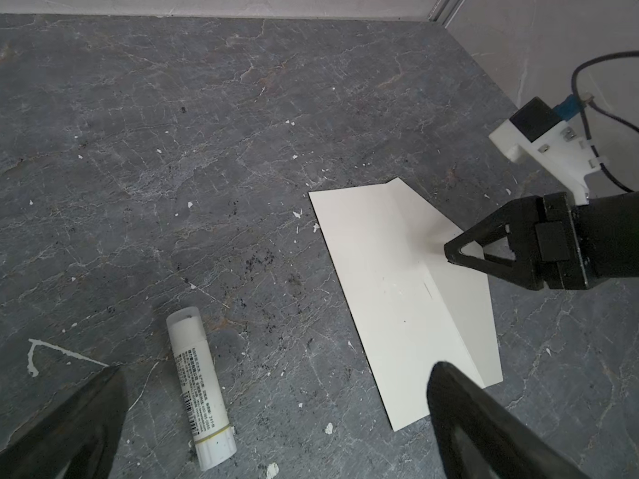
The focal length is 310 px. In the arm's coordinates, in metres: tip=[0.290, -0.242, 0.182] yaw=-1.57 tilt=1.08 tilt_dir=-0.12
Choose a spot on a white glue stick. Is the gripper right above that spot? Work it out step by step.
White glue stick: pixel (201, 393)
Going straight down, the gripper lands at: (226, 415)
Gap right in the image ≈ -0.018 m
Gap up in the image ≈ 0.012 m
Image right, in the arm's axes = (cos(yaw), sin(yaw)) = (cos(-1.57), sin(-1.57)) = (0.001, -1.000)
Image up, in the arm's axes = (-sin(yaw), cos(yaw)) = (1.000, 0.001)
Move = gap right · image right + gap up · image up = -0.018 · (0.001, -1.000) + 0.012 · (1.000, 0.001) = (0.012, 0.018) m
Goal = tip + move = (0.290, -0.242) + (0.012, 0.018) = (0.302, -0.224) m
Distance to move = √(0.012² + 0.018²) = 0.022 m
Lined up (within 0.02 m)? 0.022 ≥ 0.02, so no
